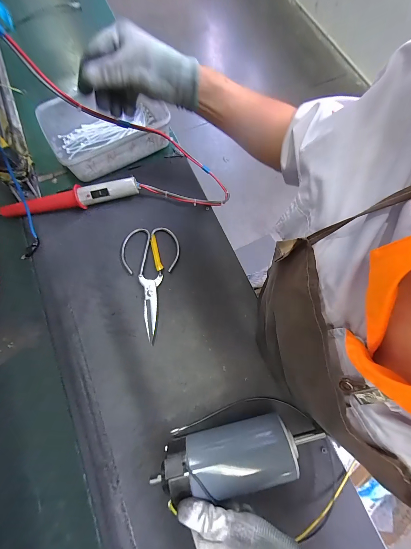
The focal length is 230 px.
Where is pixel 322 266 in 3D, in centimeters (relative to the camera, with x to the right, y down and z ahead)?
(10.9, -0.8, 21.9)

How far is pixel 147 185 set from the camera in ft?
1.479

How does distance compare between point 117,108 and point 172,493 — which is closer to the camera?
point 172,493

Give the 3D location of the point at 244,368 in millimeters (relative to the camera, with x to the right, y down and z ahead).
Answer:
(63, 151, 378)

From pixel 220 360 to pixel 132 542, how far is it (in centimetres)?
26.2

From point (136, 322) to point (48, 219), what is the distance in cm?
26.6

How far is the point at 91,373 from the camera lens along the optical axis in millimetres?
375

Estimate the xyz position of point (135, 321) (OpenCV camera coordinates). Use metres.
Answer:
(-0.121, 0.080, 0.402)

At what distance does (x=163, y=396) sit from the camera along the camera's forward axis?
36.8 cm

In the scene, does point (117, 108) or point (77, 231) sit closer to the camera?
point (117, 108)

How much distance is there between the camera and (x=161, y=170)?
0.494 m

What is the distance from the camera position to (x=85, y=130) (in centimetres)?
51.9

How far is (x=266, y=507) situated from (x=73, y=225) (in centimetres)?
54.6

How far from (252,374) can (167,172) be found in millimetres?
424

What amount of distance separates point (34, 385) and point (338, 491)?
0.478m

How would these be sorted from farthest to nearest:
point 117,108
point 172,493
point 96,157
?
1. point 96,157
2. point 117,108
3. point 172,493

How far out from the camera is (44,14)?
706 millimetres

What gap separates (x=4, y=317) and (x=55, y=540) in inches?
13.00

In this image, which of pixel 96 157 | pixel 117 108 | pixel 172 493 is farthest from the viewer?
pixel 96 157

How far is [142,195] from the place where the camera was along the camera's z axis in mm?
474

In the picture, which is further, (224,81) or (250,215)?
(250,215)

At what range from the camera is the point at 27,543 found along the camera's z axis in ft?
1.055

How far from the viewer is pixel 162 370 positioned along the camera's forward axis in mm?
378
